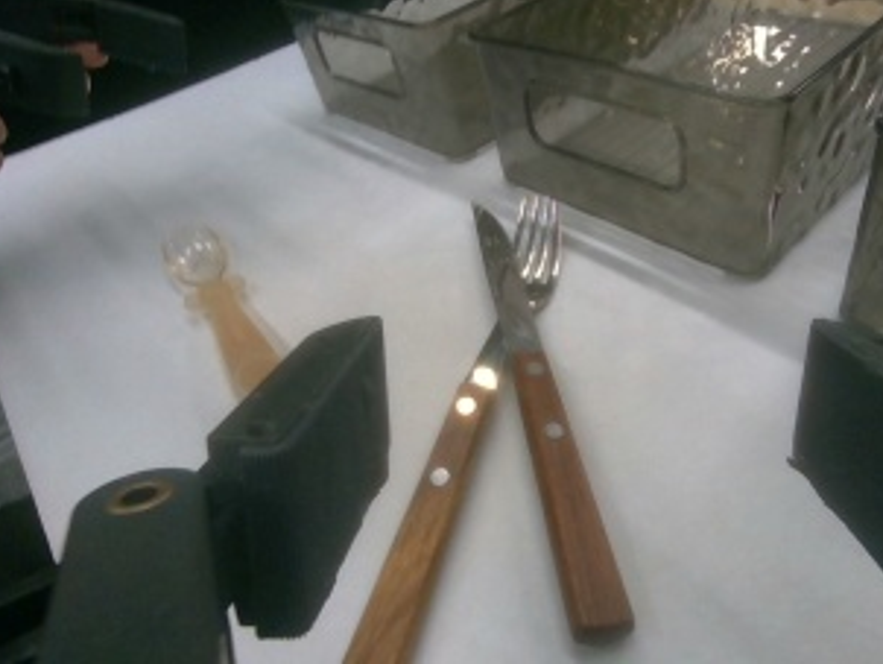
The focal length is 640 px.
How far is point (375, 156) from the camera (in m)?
0.376
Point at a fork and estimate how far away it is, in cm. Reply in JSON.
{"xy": [387, 633], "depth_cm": 16.2}
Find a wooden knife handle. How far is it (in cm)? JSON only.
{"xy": [592, 589], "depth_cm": 16.2}
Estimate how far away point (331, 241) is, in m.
0.318
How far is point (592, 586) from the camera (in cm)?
16.2
